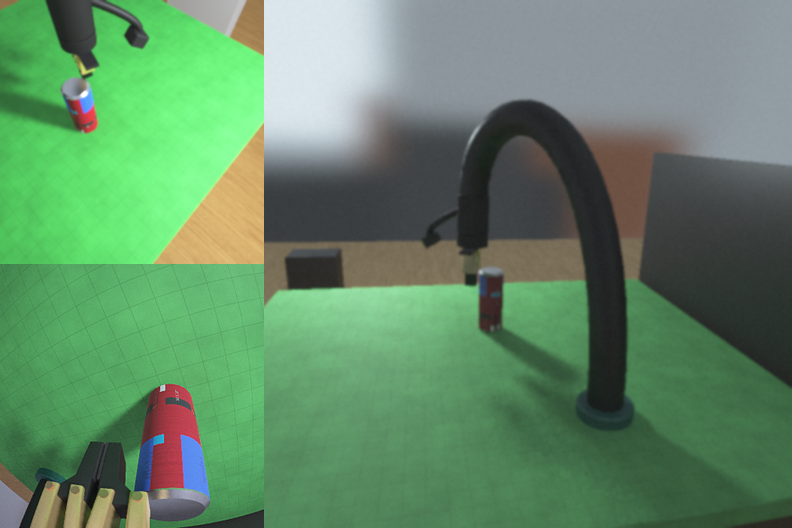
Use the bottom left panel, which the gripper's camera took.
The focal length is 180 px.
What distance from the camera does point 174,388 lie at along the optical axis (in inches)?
7.29

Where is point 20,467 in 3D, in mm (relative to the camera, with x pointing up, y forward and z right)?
(-189, 399, -312)

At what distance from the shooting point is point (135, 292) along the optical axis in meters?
0.154

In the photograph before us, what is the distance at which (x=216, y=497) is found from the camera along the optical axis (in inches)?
12.93

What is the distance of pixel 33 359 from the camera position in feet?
0.701

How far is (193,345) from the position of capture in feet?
0.562

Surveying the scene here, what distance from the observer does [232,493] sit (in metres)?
0.315

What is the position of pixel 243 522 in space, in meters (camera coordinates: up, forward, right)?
(-0.404, 0.382, 0.332)

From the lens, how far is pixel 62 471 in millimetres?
352

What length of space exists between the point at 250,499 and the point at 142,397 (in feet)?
1.319

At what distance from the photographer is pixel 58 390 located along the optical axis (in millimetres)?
233

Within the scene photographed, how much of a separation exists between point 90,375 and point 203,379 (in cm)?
13.2

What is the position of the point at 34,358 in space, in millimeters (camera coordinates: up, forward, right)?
(49, 212, -131)

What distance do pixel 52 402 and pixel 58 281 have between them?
16.3cm

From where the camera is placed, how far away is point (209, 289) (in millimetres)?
138
